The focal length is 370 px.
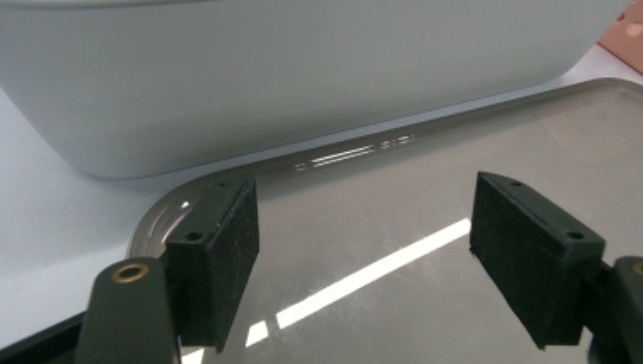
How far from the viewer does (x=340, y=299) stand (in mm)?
129

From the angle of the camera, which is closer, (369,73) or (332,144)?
(369,73)

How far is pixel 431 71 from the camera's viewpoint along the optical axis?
0.162 metres

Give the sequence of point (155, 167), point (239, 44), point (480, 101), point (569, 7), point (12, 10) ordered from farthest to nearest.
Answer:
point (480, 101), point (569, 7), point (155, 167), point (239, 44), point (12, 10)

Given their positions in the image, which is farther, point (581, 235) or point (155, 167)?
point (155, 167)

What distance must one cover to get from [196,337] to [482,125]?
0.581 feet

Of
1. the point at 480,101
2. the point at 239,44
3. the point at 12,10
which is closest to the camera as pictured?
the point at 12,10

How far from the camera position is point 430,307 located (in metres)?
0.131

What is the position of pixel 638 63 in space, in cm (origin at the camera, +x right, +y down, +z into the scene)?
(22.4, -8.4, 25.0)

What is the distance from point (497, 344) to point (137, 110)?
0.470 ft

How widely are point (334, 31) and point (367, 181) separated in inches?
2.63

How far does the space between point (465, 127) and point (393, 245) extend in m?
0.087

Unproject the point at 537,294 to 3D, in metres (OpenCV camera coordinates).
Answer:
(0.043, 0.022, 0.072)

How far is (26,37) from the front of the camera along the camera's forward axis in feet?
0.289

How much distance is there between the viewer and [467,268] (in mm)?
142

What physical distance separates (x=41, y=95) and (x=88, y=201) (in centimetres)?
4.8

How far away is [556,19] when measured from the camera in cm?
16.9

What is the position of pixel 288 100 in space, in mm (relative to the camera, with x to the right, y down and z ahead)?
(-12, -31, 139)

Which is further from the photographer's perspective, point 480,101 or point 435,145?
point 480,101

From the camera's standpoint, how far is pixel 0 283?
11.8 cm

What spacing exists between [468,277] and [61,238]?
0.489 ft

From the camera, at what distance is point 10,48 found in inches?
3.56

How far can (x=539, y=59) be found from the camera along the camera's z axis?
7.72 inches
